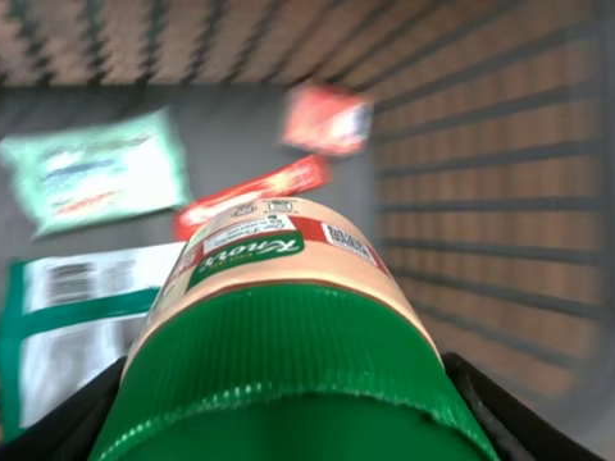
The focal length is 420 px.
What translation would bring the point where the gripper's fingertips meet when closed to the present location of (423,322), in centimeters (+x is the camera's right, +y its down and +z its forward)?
(10.7, 4.8, 27.7)

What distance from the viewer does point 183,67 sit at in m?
0.318

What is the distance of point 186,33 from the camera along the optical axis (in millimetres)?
265

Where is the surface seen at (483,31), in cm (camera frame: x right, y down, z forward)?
(11.7, -13.3, 27.9)

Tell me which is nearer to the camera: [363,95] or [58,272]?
[58,272]

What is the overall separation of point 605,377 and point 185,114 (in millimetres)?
356

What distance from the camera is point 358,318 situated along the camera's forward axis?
0.075 metres

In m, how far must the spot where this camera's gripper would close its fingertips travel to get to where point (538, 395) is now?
0.244

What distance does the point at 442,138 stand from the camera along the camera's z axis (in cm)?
34.5

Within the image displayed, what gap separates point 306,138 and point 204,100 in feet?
0.316

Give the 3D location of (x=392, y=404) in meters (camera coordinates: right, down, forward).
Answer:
(0.012, 0.025, 0.061)

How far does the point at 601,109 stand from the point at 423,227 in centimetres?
16.6

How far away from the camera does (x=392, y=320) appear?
0.079 metres

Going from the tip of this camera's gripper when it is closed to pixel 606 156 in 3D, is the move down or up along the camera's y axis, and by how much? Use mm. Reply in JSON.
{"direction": "up", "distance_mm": 76}

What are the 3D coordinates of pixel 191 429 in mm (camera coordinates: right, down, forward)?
(-17, 29, 59)

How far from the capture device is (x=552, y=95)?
0.260 m

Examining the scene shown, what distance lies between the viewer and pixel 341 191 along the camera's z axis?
0.418m

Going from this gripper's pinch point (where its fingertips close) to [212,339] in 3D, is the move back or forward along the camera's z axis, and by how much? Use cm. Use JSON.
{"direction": "back", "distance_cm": 2.6}

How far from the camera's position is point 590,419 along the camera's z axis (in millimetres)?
243

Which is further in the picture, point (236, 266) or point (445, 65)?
point (445, 65)

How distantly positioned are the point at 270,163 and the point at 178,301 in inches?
12.41

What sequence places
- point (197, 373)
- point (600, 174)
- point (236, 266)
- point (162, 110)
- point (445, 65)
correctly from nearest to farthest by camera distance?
point (197, 373), point (236, 266), point (600, 174), point (445, 65), point (162, 110)

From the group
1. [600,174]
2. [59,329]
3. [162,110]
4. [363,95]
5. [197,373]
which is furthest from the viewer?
[363,95]

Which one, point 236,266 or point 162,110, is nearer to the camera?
point 236,266

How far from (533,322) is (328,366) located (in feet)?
0.921

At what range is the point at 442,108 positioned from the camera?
1.108ft

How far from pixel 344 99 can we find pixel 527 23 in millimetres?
168
